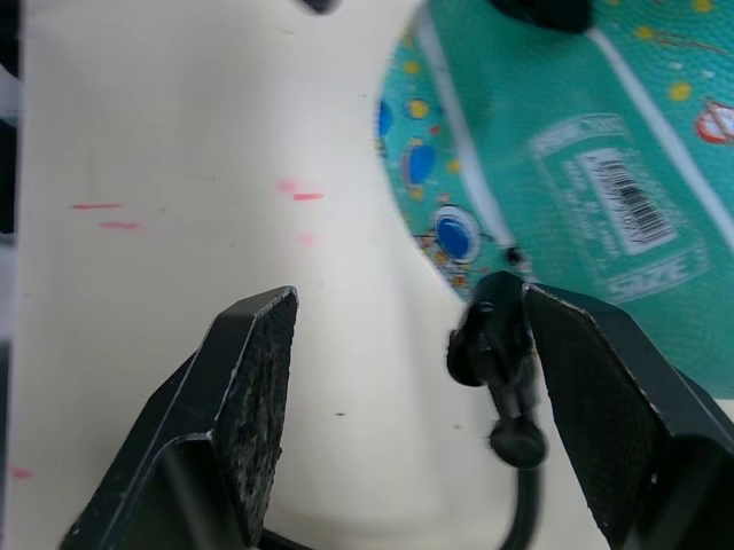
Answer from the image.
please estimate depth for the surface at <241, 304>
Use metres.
0.083 m
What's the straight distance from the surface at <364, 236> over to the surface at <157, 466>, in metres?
0.185 m
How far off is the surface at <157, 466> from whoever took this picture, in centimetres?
5.6 cm
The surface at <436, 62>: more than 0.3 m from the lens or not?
Nope
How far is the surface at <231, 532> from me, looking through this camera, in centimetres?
6.4 cm
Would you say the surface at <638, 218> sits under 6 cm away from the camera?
Nope
